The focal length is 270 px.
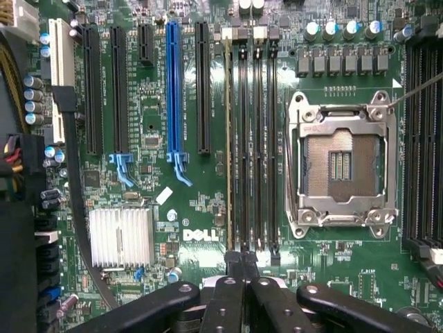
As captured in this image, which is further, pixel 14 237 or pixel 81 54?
pixel 81 54

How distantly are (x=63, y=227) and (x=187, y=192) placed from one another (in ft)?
0.337

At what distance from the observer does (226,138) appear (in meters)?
0.194

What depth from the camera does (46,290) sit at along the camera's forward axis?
20.3 cm

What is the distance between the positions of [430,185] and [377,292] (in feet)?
0.277

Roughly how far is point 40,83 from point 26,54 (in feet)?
0.077

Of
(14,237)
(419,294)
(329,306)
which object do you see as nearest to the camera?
(329,306)

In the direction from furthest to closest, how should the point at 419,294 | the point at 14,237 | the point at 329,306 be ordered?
the point at 419,294 > the point at 14,237 > the point at 329,306

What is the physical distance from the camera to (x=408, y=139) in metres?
0.186

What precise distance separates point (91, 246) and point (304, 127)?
0.585ft

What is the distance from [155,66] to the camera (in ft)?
0.650

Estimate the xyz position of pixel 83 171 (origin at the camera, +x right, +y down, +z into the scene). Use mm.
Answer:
(-105, 1, 206)

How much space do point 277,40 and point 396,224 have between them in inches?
5.94

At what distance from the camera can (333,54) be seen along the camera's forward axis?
0.188 meters

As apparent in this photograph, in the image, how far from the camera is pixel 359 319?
0.276ft

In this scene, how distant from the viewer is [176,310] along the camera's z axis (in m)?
0.092

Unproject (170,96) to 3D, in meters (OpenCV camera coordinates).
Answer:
(-0.035, -0.051, 0.190)

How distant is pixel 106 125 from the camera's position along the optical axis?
20.3cm

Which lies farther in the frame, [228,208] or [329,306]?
[228,208]

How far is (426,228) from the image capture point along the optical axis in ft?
0.613

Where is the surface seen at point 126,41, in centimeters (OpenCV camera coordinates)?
(-6.9, -9.4, 19.9)

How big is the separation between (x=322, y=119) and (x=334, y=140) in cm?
1.7
